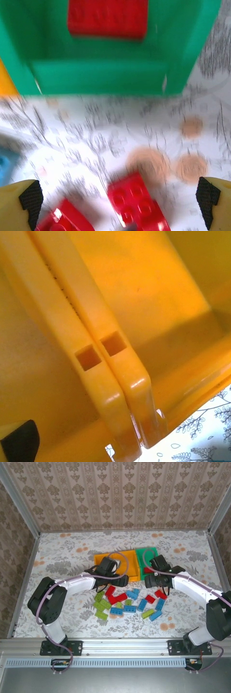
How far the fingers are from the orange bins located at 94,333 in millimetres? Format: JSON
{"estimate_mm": 50}
